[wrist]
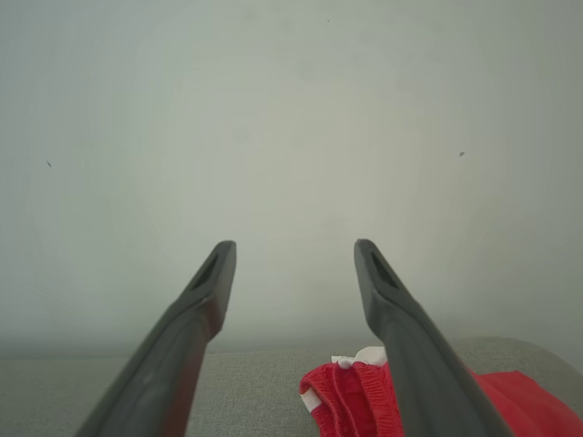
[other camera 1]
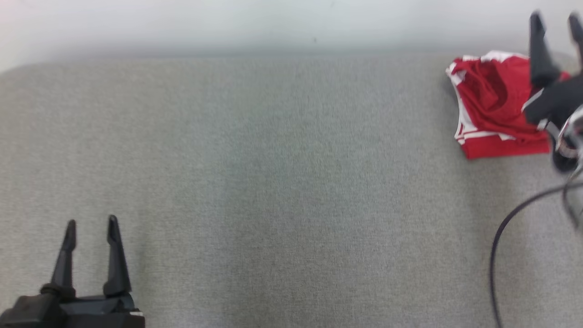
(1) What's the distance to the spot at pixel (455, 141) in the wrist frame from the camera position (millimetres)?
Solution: 388 millimeters
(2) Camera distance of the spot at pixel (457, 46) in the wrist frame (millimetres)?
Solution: 347 millimeters
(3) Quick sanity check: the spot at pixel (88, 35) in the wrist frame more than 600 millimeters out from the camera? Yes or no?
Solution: No
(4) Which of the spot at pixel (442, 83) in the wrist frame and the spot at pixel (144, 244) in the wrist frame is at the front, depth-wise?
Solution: The spot at pixel (442, 83) in the wrist frame
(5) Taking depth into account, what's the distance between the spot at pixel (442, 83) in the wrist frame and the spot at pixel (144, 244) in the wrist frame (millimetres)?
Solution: 465 millimeters
